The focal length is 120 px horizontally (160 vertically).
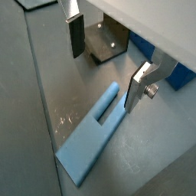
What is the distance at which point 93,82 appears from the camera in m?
0.269

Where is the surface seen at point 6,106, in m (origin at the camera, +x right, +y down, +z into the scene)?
(-0.139, 0.010, 0.184)

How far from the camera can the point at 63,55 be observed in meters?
0.311

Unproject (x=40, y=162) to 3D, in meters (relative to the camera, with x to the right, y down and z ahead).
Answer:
(-0.081, 0.071, 0.173)

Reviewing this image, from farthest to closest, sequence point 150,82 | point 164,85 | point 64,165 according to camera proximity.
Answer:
point 164,85
point 64,165
point 150,82

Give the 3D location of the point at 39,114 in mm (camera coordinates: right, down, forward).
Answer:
(-102, 23, 216)

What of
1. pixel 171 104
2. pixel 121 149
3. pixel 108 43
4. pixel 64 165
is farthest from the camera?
pixel 108 43

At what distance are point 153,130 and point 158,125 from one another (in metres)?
0.014

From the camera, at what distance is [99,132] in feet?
0.649

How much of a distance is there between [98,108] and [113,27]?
0.195 m

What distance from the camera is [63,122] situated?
0.229 metres

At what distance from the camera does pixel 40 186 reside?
0.517 feet

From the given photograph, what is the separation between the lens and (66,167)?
17.5cm

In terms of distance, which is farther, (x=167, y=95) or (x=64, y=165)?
(x=167, y=95)

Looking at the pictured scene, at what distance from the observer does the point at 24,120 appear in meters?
0.192

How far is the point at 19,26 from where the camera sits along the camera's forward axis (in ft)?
1.101

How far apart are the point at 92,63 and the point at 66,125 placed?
0.432 ft

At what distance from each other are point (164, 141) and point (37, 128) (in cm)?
21.9

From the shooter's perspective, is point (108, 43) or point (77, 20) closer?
point (77, 20)

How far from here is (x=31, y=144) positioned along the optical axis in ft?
0.584

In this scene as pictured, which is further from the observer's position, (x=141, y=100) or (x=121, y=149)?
(x=141, y=100)

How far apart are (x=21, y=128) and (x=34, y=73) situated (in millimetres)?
118

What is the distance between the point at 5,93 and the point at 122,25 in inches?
10.41
